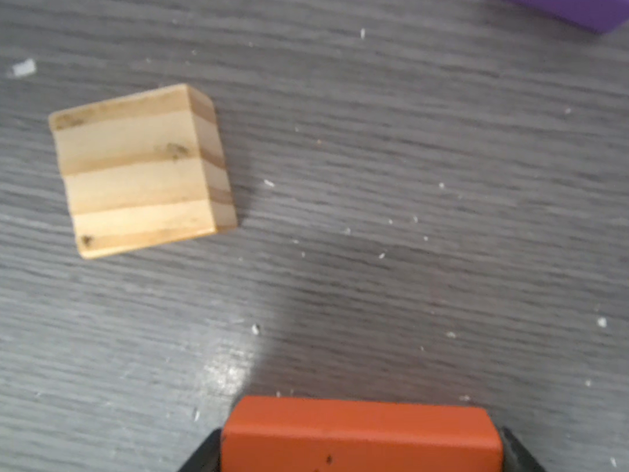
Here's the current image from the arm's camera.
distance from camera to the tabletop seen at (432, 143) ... 88 mm
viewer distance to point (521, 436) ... 92 mm
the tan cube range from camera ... 85 mm
